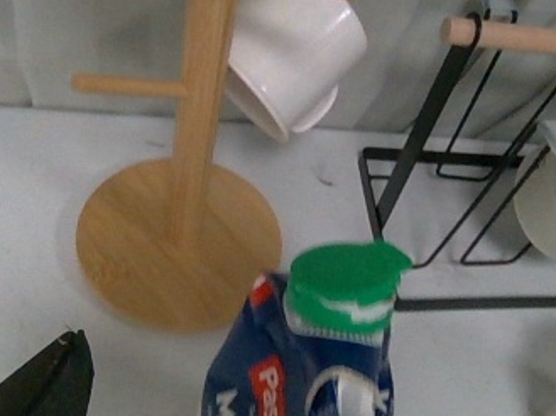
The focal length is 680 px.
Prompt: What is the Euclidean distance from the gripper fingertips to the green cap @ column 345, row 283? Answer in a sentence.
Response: The Euclidean distance from the gripper fingertips to the green cap @ column 345, row 283 is 8.1 cm.

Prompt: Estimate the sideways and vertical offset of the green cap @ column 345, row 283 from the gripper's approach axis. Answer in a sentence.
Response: The sideways and vertical offset from the gripper's axis to the green cap @ column 345, row 283 is 0.5 cm to the right and 4.2 cm down.

